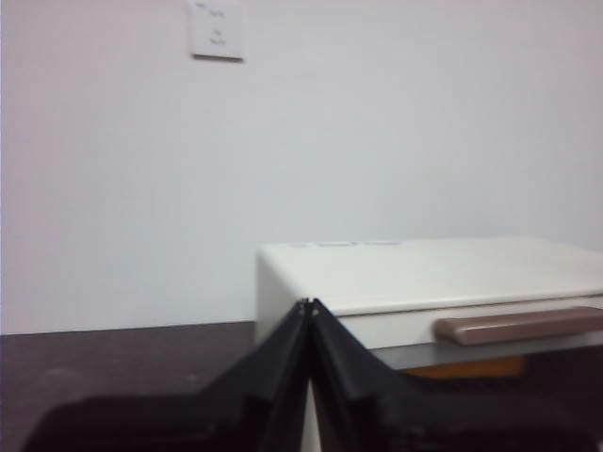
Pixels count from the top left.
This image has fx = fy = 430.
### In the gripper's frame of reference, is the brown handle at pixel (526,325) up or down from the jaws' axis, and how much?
Down: 84 mm

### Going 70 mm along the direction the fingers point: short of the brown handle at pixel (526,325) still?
Yes

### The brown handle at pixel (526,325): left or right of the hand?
Right

